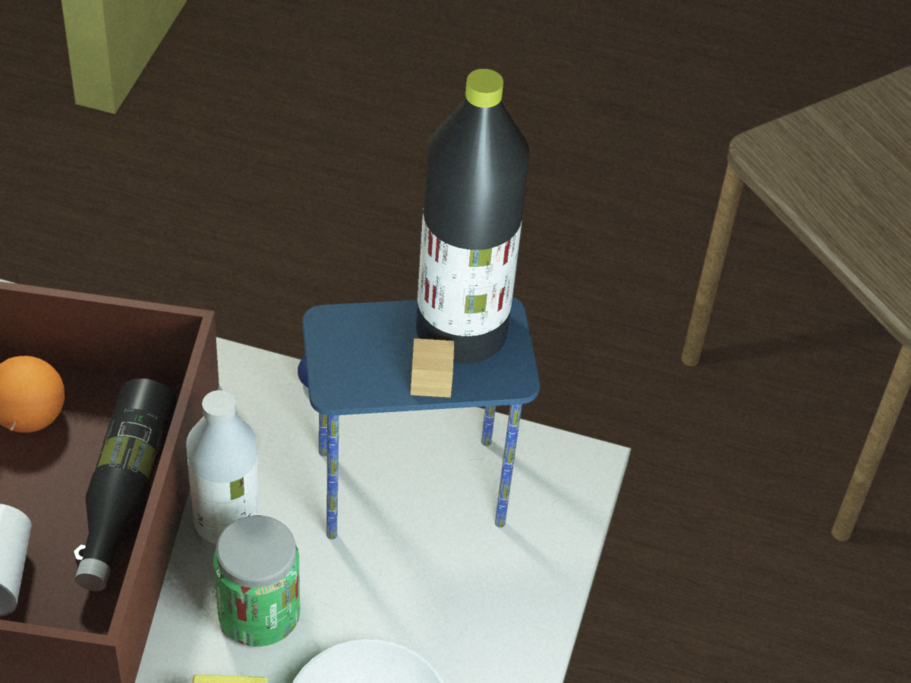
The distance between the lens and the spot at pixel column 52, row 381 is 6 feet.
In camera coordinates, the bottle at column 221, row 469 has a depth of 6 feet.
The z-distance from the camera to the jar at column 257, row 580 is 5 feet.
